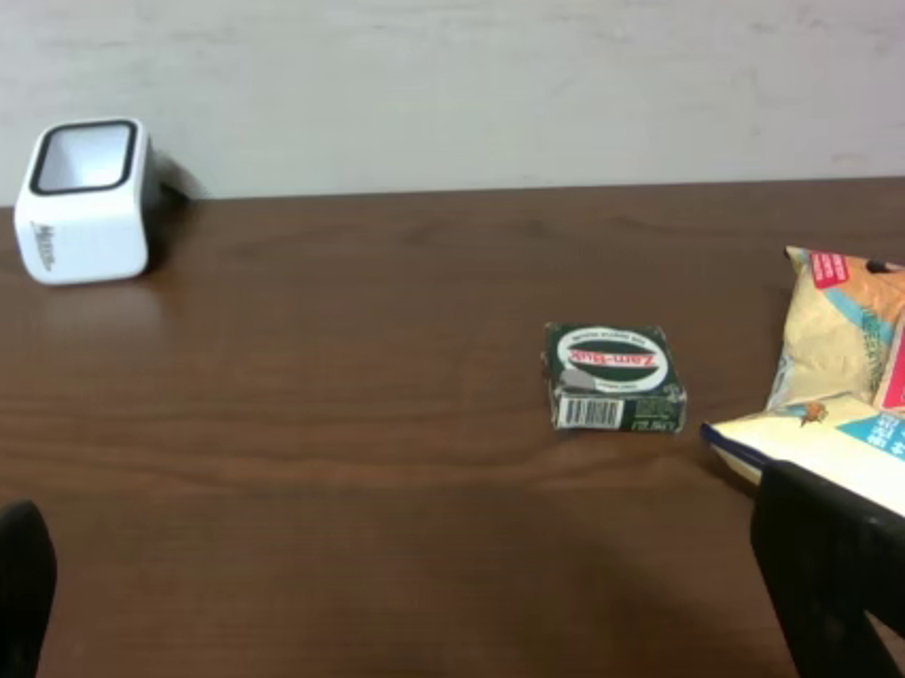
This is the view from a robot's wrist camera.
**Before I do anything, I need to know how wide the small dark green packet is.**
6.3 cm.

